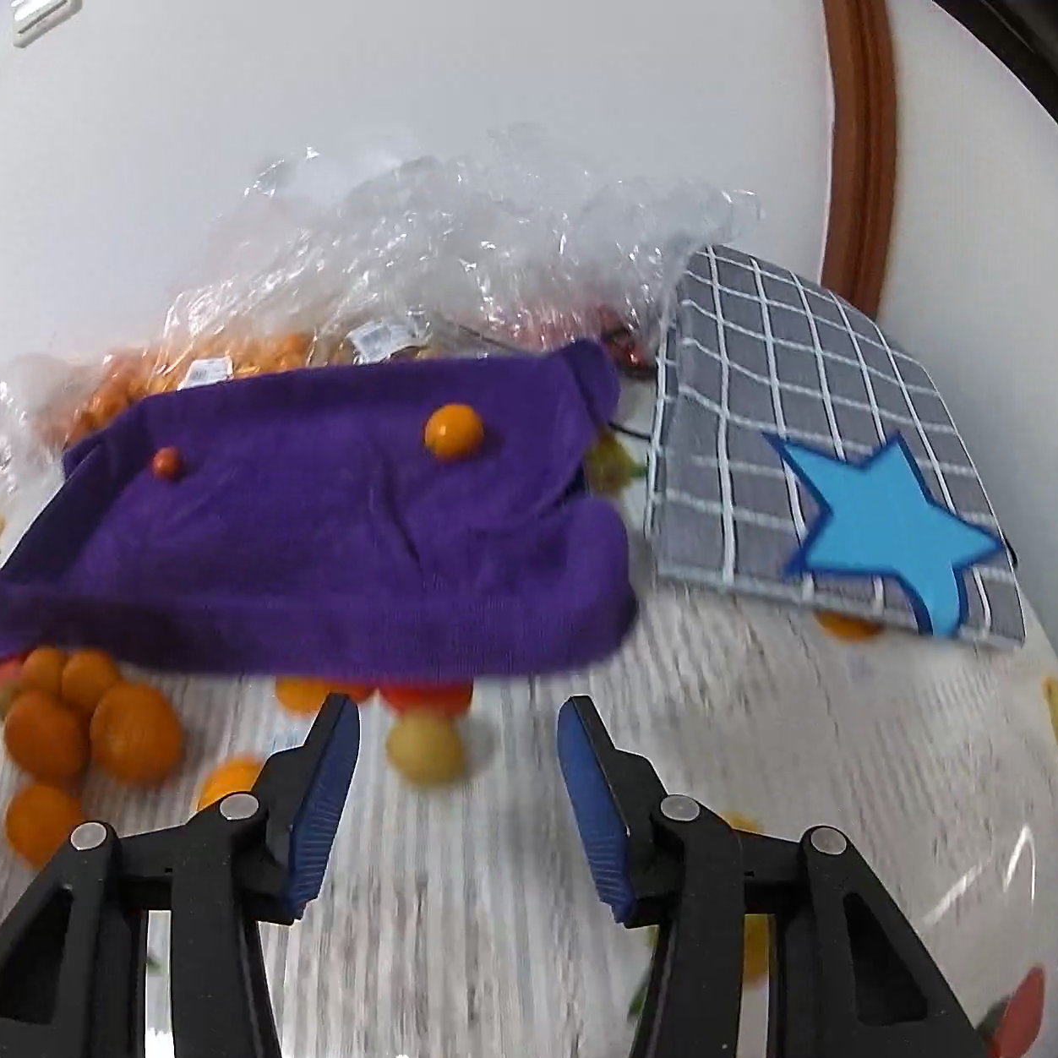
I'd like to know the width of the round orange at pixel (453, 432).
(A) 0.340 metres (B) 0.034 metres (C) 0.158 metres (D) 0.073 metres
(B)
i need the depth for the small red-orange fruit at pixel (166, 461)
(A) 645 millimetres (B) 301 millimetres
(B)
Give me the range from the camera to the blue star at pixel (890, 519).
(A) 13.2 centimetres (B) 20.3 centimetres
(B)
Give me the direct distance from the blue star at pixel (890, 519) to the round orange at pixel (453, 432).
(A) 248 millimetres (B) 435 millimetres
(A)
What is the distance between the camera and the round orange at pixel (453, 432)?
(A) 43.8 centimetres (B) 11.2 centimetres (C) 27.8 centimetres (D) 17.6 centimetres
(C)
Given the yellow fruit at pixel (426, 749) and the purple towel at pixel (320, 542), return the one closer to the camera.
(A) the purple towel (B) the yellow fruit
(B)
